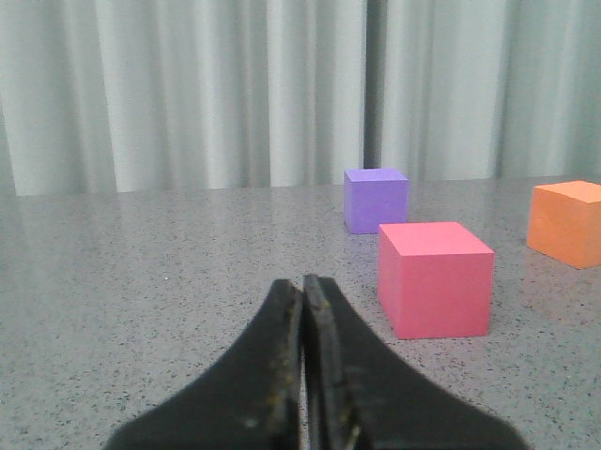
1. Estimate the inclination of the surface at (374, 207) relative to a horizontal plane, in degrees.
90°
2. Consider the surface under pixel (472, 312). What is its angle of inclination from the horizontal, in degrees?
89°
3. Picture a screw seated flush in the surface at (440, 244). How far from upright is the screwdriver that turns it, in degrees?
1°
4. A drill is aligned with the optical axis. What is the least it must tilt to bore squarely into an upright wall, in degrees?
19°
